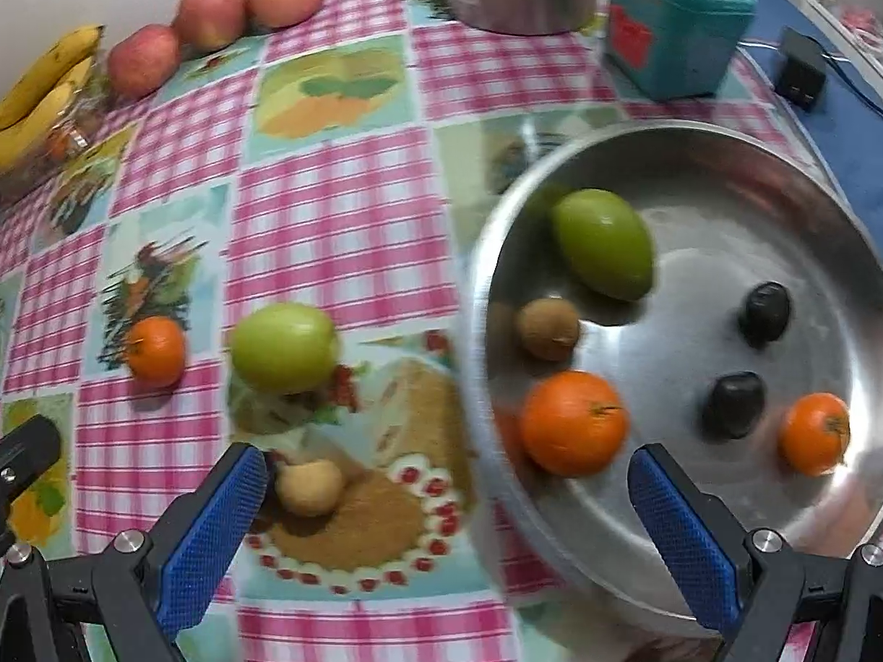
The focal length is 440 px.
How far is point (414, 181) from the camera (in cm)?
23.1
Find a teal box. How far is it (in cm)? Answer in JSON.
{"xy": [678, 34], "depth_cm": 18.7}
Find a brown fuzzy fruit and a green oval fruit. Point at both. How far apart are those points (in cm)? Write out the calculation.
Brown fuzzy fruit: at (548, 327), depth ≈ 17.0 cm
Green oval fruit: at (605, 243), depth ≈ 17.1 cm
Difference in the image plane ≈ 4.2 cm
Depth difference = 17.1 - 17.0 = 0.1 cm
Straight-line distance = √(difference in the image plane² + depth difference²) = √(4.2² + 0.1²) = 4.2 cm
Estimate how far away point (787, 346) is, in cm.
17.3
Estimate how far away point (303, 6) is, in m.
0.31
